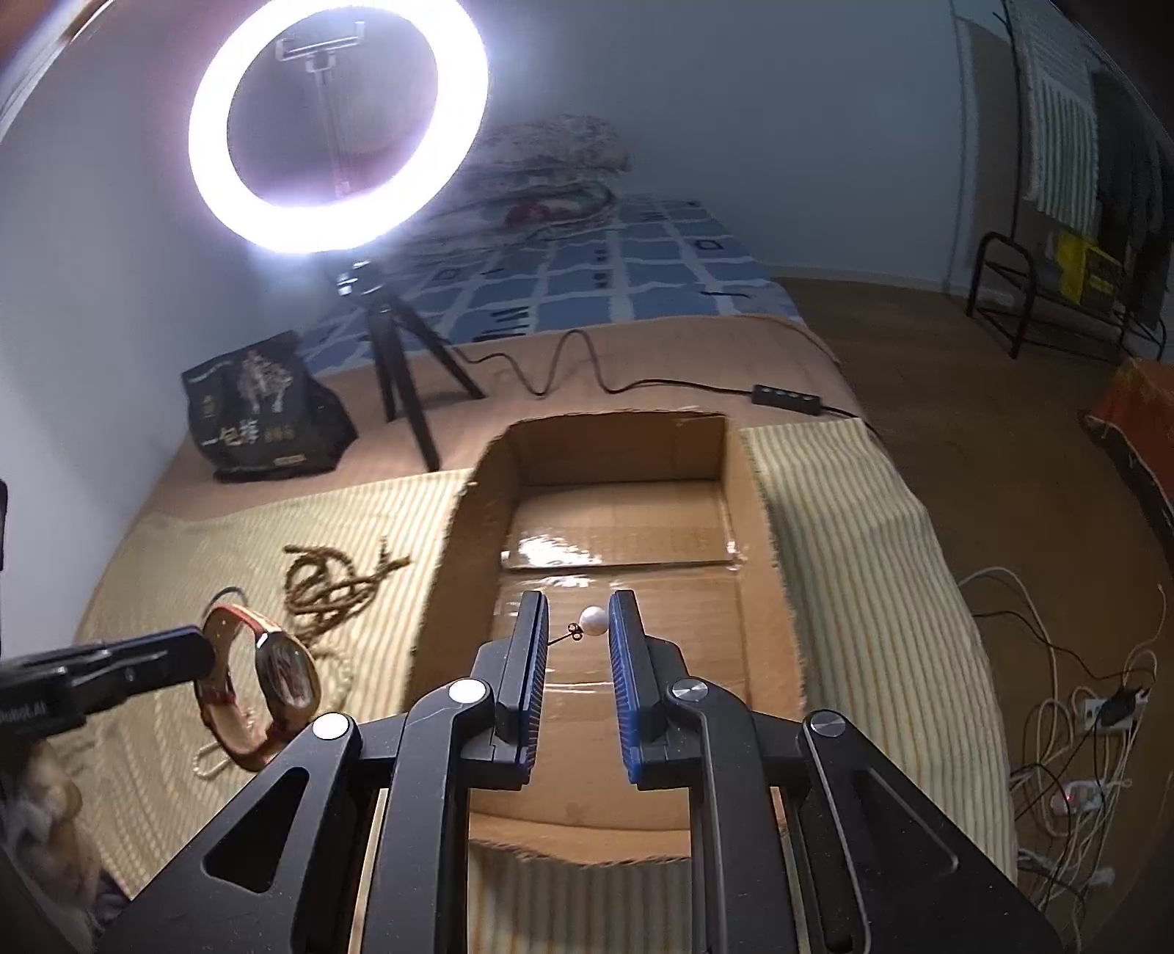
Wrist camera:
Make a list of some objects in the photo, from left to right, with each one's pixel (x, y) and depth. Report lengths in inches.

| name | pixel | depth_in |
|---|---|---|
| black plastic bag | [256, 411] | 16.5 |
| brown rope | [311, 589] | 12.6 |
| black tripod | [387, 315] | 14.0 |
| folded blanket | [559, 176] | 34.9 |
| cardboard box | [666, 507] | 12.5 |
| black power strip | [811, 404] | 15.0 |

